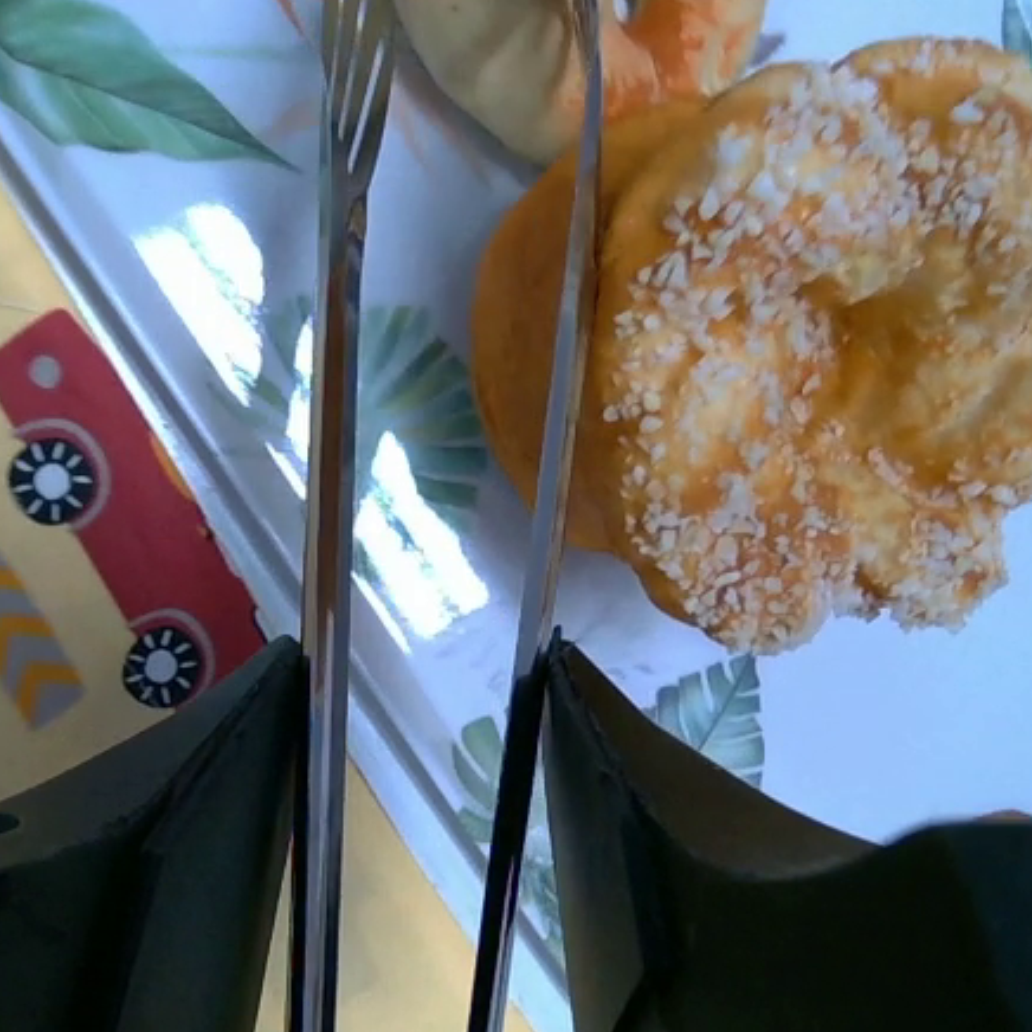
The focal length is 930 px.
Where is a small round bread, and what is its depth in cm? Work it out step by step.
Location: (865, 351)
Edge pixels: (832, 613), (887, 43)
Span in the image = √((887 − 832)² + (613 − 43)²) = 573 px
Physical span ≈ 9.9 cm
Distance from the camera = focal length × physical span ÷ span in the image = 930 × 9.9 ÷ 573 = 16.1 cm
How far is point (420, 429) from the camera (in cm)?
22.7
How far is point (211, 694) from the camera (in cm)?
11.6
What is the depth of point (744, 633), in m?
0.17
